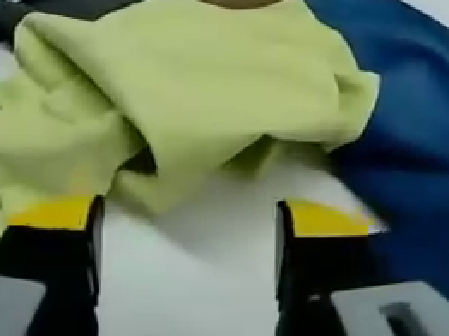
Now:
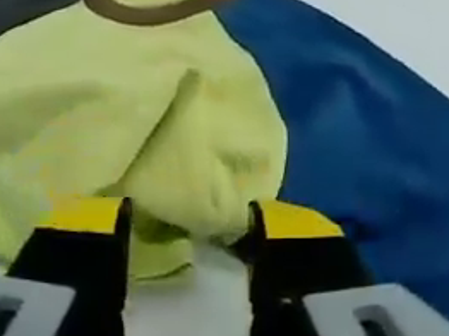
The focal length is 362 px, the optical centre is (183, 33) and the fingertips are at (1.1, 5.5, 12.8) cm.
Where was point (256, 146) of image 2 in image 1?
[349, 102]
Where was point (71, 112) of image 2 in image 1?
[174, 82]
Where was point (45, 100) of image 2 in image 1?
[149, 72]
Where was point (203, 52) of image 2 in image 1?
[294, 30]
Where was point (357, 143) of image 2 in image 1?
[434, 104]
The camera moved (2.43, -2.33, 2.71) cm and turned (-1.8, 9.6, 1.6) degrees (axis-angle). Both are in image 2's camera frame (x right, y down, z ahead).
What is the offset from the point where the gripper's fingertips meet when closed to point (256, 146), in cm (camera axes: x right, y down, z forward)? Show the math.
In image 1: (349, 102)
Lens distortion: large, but it mostly cancels out here
Corrected for the turn = (349, 102) rotated by (1.8, -9.6, -1.6) degrees = (281, 83)
Disparity in y = 83 − 146 = -63 px
Pixels from centre = 83 − 33 = 50 px
Depth = (focal length × move down − pixels from centre × move ahead) ÷ disparity = (362 × (-2.33) − 50 × 2.71) ÷ (-63) = (-843.46 − 135.5) ÷ (-63) = -978.96 ÷ (-63) = 15.5 cm
Right of the camera ≈ 3.3 cm
Down from the camera ≈ 5.1 cm
From the fingertips = (right, down, depth) − fingertips = (3.3, 5.1, 15.5) − (1.1, 5.5, 12.8) = (2.2, -0.4, 2.7) cm
Between the fingers? no
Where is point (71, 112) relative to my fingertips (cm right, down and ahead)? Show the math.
In image 1: (174, 82)
Lens distortion: too large to triangulate
Estimated depth ≈ 15.2 cm
Right of the camera ≈ -5.0 cm
Down from the camera ≈ 3.5 cm
From the fingertips = (right, down, depth) − fingertips = (-5.0, 3.5, 15.2) − (1.1, 5.5, 12.8) = (-6.1, -2.0, 2.4) cm
Between the fingers? no
